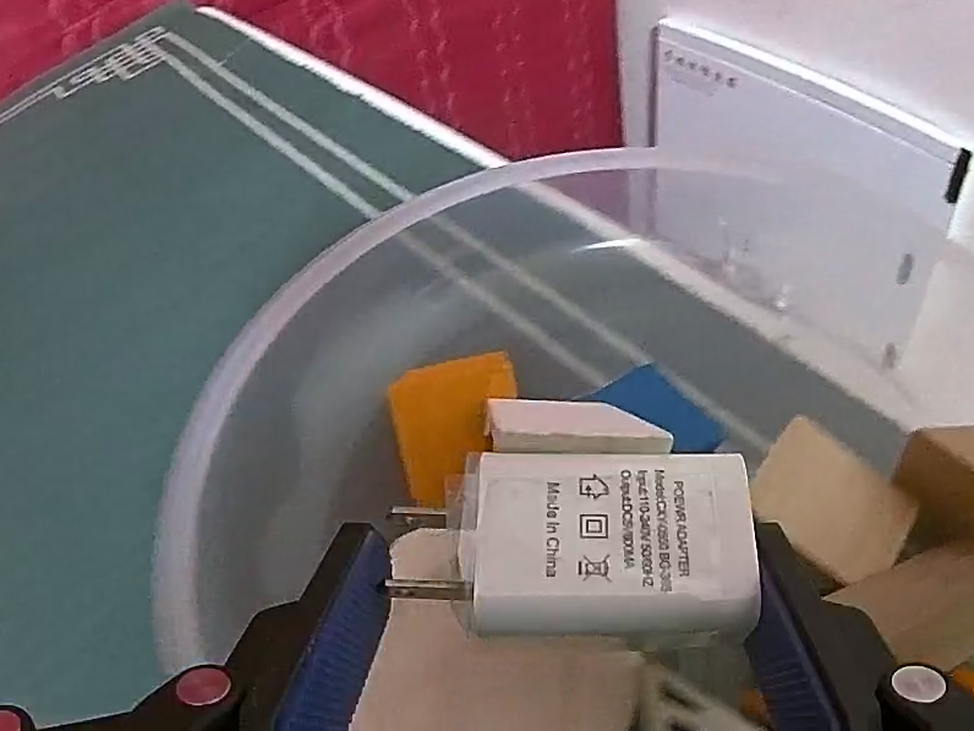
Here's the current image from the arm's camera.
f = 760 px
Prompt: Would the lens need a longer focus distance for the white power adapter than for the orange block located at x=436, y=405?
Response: no

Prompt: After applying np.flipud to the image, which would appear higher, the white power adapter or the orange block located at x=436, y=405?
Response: the white power adapter

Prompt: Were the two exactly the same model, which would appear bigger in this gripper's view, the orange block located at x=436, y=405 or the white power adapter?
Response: the white power adapter

